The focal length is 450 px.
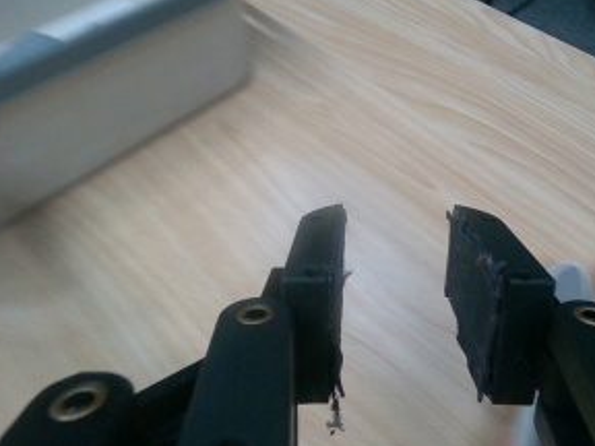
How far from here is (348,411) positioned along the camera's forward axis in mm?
207

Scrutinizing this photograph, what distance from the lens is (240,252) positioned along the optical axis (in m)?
0.261

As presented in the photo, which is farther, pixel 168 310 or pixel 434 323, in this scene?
pixel 168 310

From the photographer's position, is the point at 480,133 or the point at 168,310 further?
the point at 480,133

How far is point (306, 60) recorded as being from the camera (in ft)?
1.151

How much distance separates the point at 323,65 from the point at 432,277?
19.3cm

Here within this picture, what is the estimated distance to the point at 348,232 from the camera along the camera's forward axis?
261 mm

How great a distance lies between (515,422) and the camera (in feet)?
0.637

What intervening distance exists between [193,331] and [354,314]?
83 millimetres

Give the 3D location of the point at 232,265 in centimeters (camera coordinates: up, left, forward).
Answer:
(-2.4, 3.5, 25.7)

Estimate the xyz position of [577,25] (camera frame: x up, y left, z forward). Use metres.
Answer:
(0.609, -0.860, 1.283)

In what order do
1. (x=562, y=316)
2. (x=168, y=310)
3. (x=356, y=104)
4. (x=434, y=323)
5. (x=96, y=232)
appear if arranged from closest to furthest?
(x=562, y=316) < (x=434, y=323) < (x=168, y=310) < (x=96, y=232) < (x=356, y=104)

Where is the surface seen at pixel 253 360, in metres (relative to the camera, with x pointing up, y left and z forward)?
(-0.019, 0.006, 0.062)

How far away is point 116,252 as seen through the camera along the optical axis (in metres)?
0.270

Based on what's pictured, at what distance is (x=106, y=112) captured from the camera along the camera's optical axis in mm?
278

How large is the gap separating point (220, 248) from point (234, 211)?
0.026 metres

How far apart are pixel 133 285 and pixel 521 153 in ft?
0.820

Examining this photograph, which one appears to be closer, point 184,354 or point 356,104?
point 184,354

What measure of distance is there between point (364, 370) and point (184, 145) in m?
0.190

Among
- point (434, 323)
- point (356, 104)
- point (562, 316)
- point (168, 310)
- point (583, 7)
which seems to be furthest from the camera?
point (583, 7)

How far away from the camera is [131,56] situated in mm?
263

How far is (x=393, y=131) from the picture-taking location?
301mm
